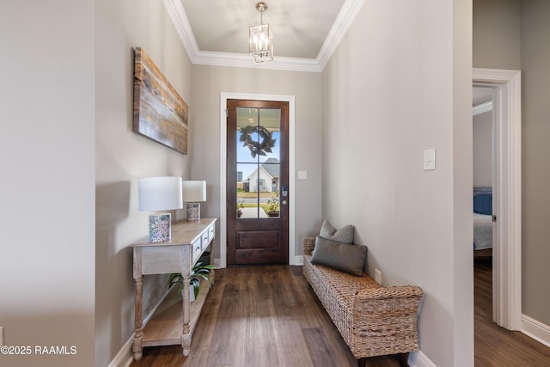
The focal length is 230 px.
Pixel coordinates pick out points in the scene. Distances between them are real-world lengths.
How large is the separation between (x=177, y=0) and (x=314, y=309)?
314 centimetres

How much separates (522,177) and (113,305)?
2913 mm

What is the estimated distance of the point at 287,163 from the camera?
3189 millimetres

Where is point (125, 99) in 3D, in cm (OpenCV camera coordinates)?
(-93, -52, 141)

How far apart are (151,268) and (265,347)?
938mm

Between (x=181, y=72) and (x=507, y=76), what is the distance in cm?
296

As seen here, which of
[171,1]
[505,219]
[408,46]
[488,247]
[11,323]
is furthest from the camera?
[488,247]

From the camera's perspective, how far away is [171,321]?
169 cm

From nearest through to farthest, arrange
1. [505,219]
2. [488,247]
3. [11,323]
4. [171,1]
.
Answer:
[11,323] → [505,219] → [171,1] → [488,247]

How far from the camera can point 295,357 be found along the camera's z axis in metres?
1.47

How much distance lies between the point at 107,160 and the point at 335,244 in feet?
6.10

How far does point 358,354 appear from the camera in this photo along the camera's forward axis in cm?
131

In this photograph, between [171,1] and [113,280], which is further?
[171,1]

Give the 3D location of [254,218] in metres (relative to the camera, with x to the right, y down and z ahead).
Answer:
(-0.28, 0.48, 3.13)

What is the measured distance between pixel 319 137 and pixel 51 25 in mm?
2758

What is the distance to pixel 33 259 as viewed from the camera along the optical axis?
3.71ft

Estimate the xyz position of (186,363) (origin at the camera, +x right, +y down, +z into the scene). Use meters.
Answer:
(-0.56, 1.13, 1.43)

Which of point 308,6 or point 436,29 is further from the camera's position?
point 308,6

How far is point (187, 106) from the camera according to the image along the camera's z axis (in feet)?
9.22

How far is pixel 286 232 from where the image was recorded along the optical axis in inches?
126

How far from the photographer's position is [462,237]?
3.76 ft

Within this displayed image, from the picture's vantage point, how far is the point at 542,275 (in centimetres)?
162

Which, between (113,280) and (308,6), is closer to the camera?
(113,280)
